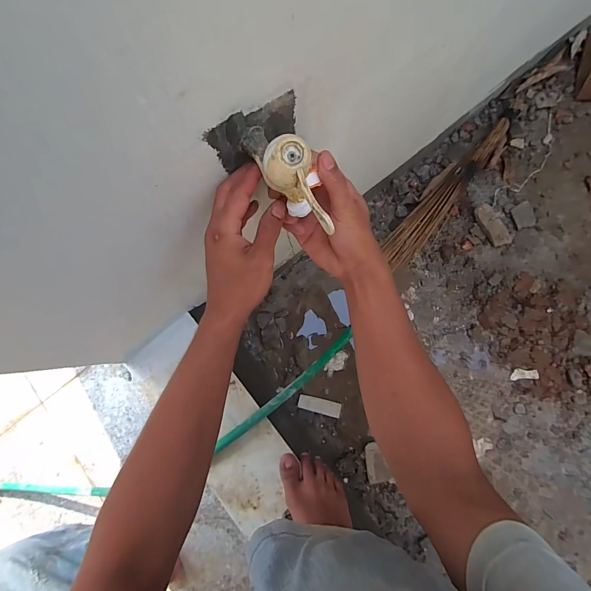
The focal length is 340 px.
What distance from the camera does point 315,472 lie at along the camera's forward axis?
0.592 meters

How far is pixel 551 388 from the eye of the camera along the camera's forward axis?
2.568 ft

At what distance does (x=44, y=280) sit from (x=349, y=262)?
39.9cm

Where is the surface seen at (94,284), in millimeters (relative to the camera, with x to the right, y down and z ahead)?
(-304, -17, 522)

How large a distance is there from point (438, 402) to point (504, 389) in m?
0.554

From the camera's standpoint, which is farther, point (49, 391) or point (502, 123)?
point (49, 391)

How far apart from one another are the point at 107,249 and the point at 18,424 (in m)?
0.713

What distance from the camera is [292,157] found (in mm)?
272

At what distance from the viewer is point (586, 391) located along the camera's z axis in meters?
0.780

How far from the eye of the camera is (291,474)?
1.914 ft

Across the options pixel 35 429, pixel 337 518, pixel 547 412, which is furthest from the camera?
pixel 35 429

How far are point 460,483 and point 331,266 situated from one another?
0.257m

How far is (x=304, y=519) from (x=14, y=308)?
0.515m

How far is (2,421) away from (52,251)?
0.756 metres

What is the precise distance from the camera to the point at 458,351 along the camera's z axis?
32.10 inches

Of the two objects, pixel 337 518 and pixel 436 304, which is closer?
pixel 337 518

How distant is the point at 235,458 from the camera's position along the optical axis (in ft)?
2.006

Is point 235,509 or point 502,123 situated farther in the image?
point 502,123

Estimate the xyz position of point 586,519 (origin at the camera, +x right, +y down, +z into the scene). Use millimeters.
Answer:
(634, 489, 751)

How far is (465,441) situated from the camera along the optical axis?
0.356 m

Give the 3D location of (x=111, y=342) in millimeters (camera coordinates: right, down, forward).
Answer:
(-302, 77, 564)

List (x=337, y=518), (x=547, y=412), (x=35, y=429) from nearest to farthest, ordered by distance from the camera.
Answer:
(x=337, y=518) → (x=547, y=412) → (x=35, y=429)

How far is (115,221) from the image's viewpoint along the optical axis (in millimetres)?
528
